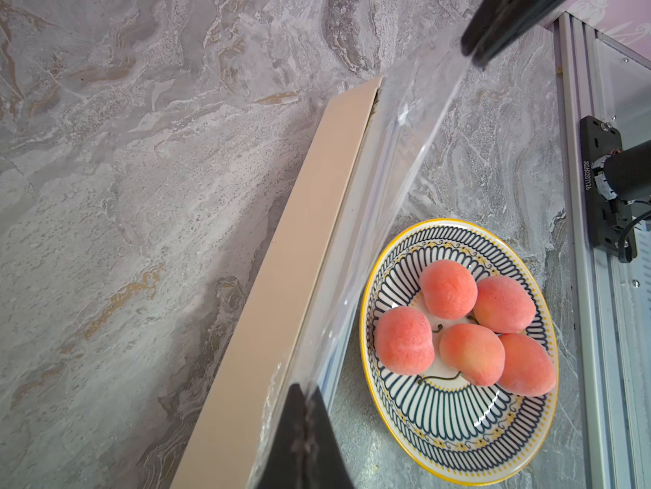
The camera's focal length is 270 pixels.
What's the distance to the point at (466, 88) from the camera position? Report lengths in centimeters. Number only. 39
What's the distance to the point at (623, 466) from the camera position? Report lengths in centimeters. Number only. 33
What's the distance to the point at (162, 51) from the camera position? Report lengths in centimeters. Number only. 26
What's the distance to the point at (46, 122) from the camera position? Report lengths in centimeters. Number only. 21
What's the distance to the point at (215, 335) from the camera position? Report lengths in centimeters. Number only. 22
